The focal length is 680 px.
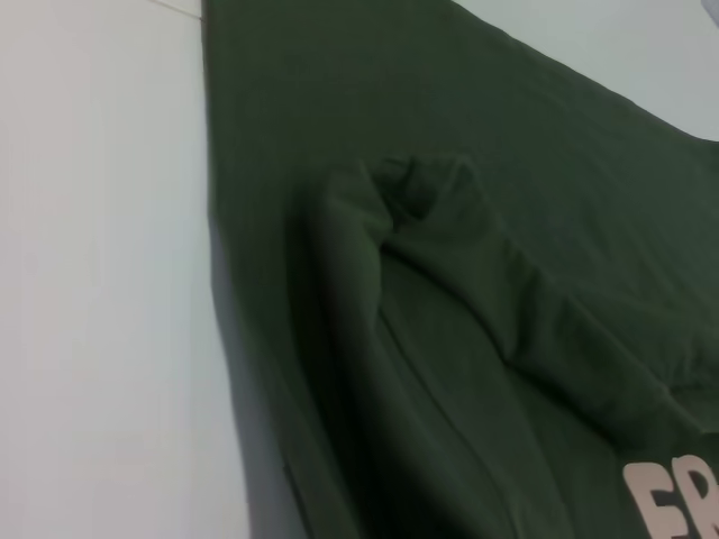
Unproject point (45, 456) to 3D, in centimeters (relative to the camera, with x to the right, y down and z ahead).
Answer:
(-7.9, 4.7, 17.8)

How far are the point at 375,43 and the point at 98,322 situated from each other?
0.255 meters

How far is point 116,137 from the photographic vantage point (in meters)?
0.248

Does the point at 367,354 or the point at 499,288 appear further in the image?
the point at 499,288

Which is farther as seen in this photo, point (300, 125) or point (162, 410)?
point (300, 125)

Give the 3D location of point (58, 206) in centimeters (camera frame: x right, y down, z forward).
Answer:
(-9.1, -2.1, 21.5)

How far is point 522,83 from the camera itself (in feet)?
1.558

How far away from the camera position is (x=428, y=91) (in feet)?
1.307

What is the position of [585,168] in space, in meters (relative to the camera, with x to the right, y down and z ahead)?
(0.156, -0.070, 0.459)

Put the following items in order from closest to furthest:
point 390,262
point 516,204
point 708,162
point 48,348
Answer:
point 48,348 → point 390,262 → point 516,204 → point 708,162

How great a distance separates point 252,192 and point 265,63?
0.084 m

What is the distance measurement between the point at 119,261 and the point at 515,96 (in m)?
0.323

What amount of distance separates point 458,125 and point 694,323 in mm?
187

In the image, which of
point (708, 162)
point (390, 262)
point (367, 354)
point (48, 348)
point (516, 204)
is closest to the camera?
point (48, 348)

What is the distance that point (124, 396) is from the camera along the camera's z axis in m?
0.194

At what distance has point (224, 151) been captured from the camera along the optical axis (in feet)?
0.904

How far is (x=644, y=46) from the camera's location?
2.317 ft

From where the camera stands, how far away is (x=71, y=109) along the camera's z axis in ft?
0.798

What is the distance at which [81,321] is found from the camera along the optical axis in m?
0.199

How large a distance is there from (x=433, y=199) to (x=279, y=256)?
0.343 feet

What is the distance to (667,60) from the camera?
0.727 metres

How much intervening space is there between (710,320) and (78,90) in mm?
385

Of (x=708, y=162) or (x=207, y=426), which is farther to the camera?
(x=708, y=162)
